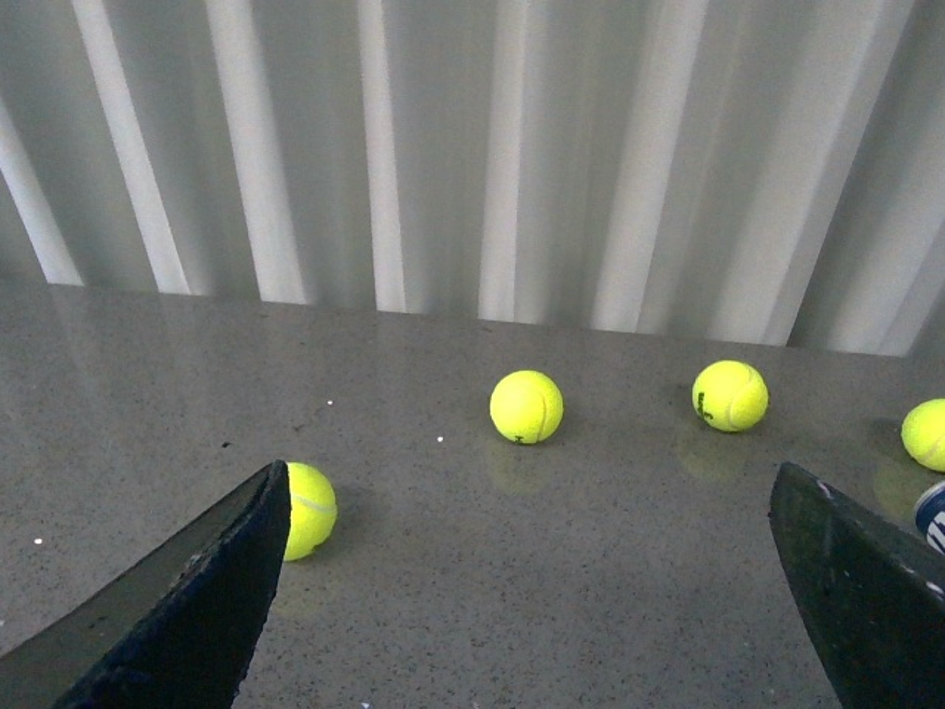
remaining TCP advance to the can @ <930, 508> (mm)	225
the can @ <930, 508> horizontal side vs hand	right
